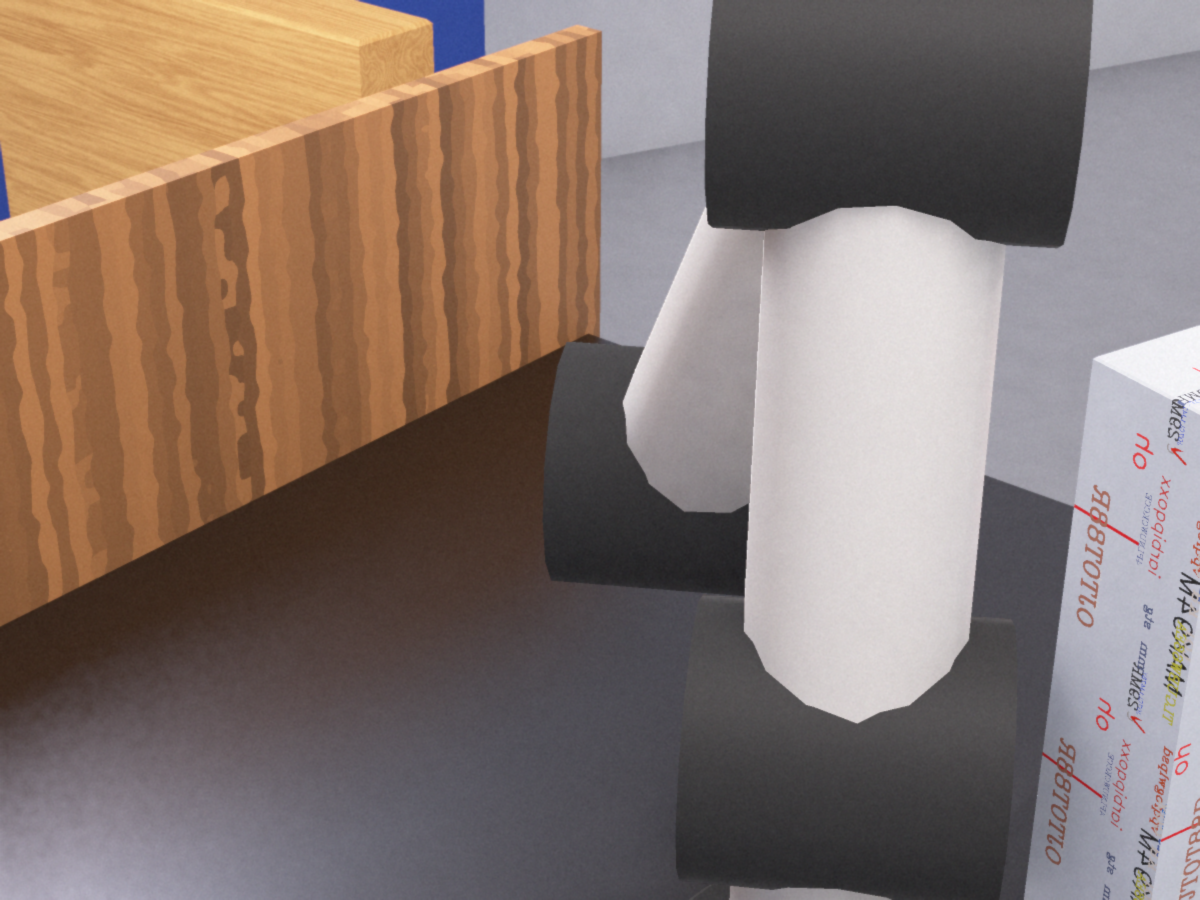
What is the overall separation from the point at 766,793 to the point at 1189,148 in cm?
343.8

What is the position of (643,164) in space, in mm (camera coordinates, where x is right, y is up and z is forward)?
(79, 516, 3821)

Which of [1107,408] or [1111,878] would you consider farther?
[1111,878]

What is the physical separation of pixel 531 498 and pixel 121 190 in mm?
286

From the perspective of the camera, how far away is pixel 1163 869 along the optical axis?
0.702 meters

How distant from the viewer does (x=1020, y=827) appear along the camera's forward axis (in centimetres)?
92.6

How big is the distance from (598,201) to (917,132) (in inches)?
28.85

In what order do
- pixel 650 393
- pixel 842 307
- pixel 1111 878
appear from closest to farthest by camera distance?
pixel 842 307 < pixel 1111 878 < pixel 650 393

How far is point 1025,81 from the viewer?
0.611m

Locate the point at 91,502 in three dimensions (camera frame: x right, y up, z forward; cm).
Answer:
(-26.1, -2.7, 108.7)

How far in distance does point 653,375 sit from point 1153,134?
3389mm

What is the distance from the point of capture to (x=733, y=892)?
77.1 centimetres

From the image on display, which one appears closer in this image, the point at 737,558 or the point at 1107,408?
the point at 1107,408

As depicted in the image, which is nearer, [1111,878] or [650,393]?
[1111,878]

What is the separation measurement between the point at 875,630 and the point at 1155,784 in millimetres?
104

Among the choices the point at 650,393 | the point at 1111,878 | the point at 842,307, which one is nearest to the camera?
the point at 842,307

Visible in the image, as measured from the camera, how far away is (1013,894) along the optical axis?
88.7 centimetres

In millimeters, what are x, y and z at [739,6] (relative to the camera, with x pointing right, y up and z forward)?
(41, 130, 622)

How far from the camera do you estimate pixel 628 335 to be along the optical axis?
317.3 centimetres

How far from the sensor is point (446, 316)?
1261 millimetres

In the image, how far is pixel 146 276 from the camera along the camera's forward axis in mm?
1069

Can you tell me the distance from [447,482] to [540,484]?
2.08 inches

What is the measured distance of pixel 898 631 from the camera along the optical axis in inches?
27.24
